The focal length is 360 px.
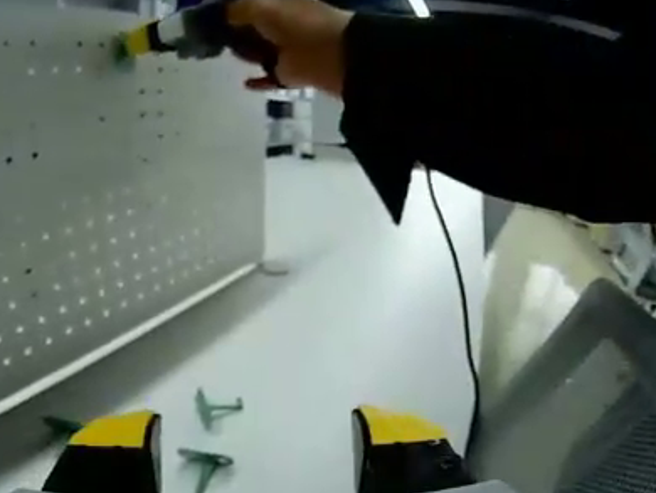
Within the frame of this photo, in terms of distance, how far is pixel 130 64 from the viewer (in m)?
0.292

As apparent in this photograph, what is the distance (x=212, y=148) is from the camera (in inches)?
17.35

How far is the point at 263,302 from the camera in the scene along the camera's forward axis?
0.489 meters

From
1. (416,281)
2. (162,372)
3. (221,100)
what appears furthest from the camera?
(416,281)

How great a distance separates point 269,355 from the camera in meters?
0.377

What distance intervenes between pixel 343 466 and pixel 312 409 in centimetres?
7.1

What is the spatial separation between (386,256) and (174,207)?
1.350 ft

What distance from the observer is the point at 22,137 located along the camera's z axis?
206 millimetres

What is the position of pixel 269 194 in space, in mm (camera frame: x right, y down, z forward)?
(-184, -168, 1131)

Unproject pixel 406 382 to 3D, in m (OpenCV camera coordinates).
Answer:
(0.087, 0.140, 0.352)

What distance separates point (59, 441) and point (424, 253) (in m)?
0.676

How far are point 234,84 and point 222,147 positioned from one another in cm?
9.2

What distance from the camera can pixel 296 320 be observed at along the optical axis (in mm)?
451

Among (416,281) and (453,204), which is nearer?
(416,281)

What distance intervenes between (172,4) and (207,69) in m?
2.985

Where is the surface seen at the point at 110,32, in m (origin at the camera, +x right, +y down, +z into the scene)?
(-0.201, -0.215, 0.257)

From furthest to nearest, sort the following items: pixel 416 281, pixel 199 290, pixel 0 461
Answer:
pixel 416 281 > pixel 199 290 > pixel 0 461

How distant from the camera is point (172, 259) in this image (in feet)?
1.351

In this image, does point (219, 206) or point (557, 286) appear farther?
point (557, 286)

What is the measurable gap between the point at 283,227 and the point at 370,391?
53.0 centimetres

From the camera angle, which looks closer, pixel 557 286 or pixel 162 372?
pixel 162 372

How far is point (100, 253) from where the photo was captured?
0.309 meters

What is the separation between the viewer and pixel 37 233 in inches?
9.42
